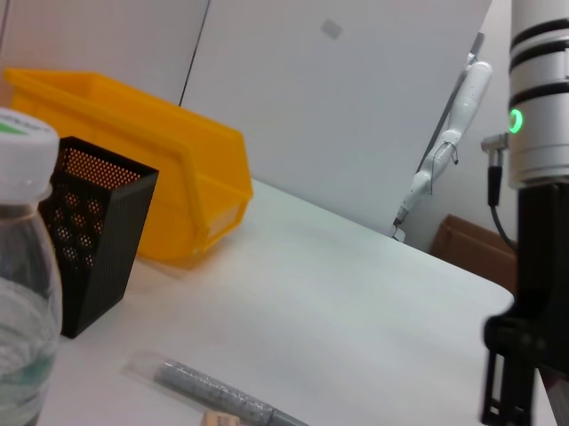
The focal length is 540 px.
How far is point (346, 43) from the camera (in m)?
0.822
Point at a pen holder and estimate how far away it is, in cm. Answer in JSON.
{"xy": [93, 213], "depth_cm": 33.1}
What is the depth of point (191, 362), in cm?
37.9
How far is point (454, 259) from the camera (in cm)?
260.5
